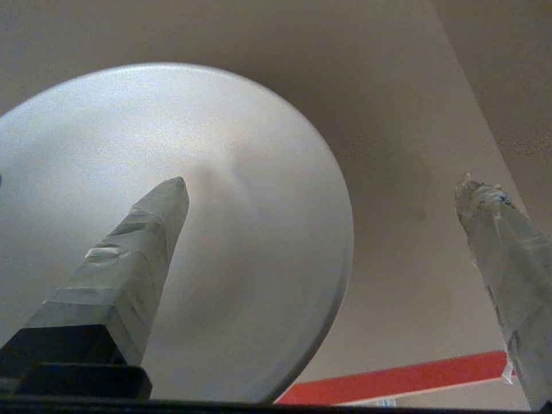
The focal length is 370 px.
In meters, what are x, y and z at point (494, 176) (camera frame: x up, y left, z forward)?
(0.016, -0.115, 0.189)

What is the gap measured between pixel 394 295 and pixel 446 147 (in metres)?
0.089

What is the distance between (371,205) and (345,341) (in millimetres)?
66

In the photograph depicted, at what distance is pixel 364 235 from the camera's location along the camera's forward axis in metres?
0.176

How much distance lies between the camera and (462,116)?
20.3 centimetres

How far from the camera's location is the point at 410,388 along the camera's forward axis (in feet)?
0.483

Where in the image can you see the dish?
(248,190)

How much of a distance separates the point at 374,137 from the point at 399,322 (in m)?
0.098

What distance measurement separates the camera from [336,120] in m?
0.205

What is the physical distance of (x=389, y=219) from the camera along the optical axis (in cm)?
17.9

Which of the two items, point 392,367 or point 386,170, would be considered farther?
point 386,170

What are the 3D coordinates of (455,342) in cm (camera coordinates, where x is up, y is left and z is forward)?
(-5.8, -7.7, 15.3)

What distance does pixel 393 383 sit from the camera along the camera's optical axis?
148 millimetres

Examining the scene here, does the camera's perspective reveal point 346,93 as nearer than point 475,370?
No

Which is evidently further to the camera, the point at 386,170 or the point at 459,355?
the point at 386,170

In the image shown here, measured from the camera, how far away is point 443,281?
0.165 meters

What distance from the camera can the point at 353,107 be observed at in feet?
0.681

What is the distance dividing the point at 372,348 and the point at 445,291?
43 millimetres
